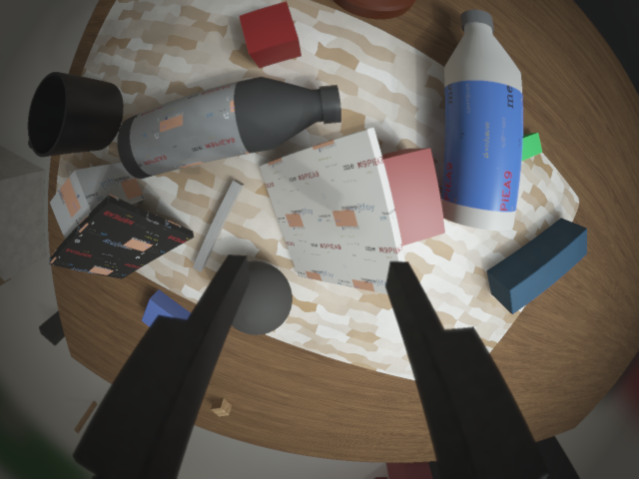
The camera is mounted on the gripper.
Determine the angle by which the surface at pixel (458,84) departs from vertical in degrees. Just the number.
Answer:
19
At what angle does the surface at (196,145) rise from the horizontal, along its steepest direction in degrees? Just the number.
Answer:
34
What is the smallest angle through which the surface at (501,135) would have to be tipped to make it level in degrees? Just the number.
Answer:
12
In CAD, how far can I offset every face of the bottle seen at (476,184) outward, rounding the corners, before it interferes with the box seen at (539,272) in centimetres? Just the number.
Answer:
6.9
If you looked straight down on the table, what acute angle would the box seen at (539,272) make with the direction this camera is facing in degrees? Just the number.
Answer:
62
